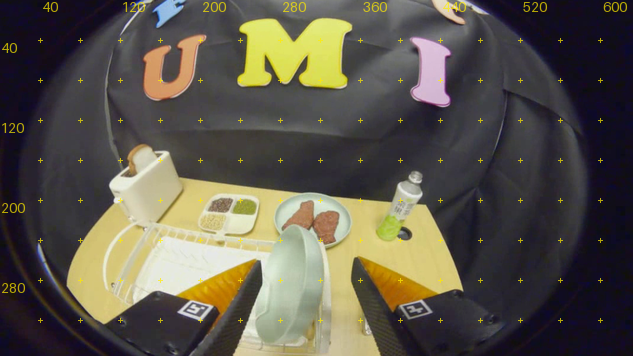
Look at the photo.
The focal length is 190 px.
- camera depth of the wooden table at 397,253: 16.3 in.
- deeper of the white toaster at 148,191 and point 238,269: The white toaster at 148,191.
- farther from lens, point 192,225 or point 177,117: Point 177,117.
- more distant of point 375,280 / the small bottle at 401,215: The small bottle at 401,215.
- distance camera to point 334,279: 13.5 in.
